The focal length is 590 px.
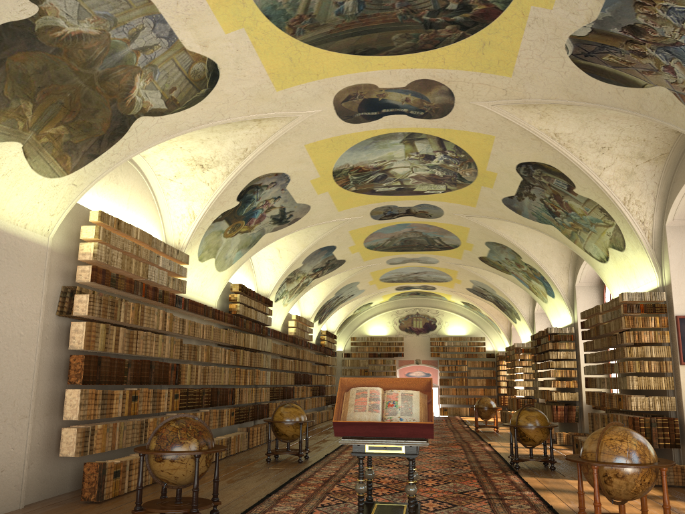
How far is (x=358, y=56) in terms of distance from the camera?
10317 millimetres

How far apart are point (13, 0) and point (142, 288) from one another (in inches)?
235

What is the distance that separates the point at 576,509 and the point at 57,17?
10104 millimetres

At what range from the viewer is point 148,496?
32.5 feet

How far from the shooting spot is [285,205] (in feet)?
54.1

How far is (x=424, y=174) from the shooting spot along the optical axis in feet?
52.7

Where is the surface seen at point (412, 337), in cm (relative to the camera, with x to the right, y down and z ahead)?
(451, 444, 3829)

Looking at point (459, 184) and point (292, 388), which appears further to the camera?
point (292, 388)

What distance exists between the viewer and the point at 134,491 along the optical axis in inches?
408

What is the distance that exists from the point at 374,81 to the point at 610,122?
4.57 m

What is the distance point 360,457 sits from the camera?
24.8 ft

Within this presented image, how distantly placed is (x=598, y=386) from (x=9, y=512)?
40.7 feet

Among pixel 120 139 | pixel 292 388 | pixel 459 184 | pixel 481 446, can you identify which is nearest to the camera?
pixel 120 139

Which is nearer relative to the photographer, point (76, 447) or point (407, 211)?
point (76, 447)

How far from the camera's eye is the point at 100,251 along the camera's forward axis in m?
10.2

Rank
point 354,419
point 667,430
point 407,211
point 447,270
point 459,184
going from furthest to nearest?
point 447,270 > point 407,211 > point 459,184 > point 667,430 > point 354,419

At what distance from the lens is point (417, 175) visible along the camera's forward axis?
1620 cm

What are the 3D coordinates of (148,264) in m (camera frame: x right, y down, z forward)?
(-4.02, -0.10, 12.28)

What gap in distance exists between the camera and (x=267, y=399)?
20.6 m

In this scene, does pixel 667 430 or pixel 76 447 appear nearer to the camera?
pixel 76 447

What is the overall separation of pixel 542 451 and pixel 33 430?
13.7m

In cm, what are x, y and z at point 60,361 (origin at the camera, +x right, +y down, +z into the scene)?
(-479, 158, 1008)

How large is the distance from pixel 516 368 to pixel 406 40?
818 inches
